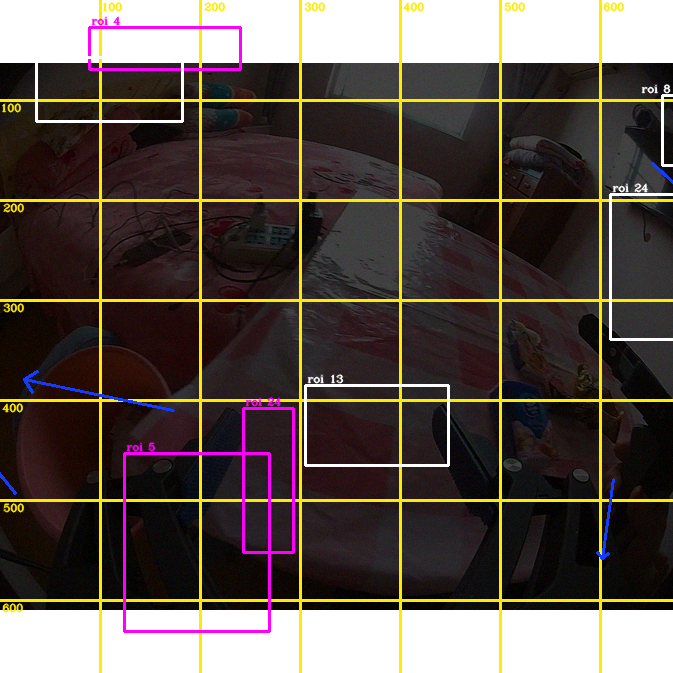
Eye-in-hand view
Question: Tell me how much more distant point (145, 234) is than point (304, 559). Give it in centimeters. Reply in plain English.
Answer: By about 32.1 centimeters.

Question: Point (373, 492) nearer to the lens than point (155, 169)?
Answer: Yes.

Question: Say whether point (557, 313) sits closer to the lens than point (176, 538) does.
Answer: No.

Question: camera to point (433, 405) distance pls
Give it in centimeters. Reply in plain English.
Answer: 18.8 centimeters, roughly.

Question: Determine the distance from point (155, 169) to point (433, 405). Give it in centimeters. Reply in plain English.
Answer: I'd say 121.9 centimeters.

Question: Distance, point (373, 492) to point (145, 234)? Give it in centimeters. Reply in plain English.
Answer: That's roughly 58.6 centimeters.

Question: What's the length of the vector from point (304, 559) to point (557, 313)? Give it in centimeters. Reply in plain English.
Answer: About 52.1 centimeters apart.

